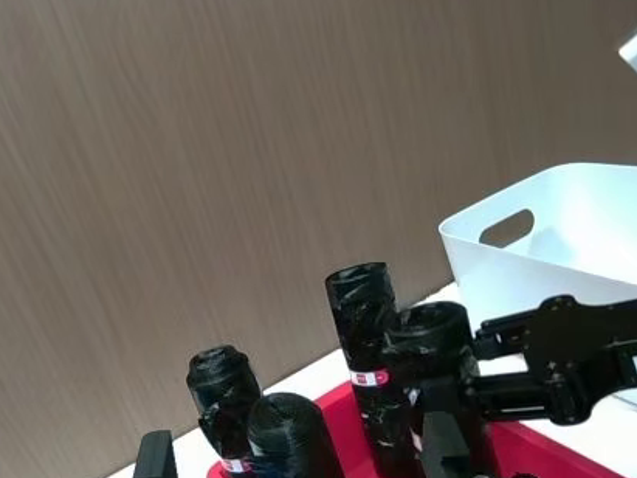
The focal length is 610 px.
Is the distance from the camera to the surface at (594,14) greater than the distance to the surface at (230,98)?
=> Yes.
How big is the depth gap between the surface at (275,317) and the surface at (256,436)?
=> Roughly 330 mm.
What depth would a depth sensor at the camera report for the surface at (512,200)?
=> Approximately 661 mm.
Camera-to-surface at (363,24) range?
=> Around 618 mm.
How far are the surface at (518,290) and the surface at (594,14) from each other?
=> It comes to 432 mm.
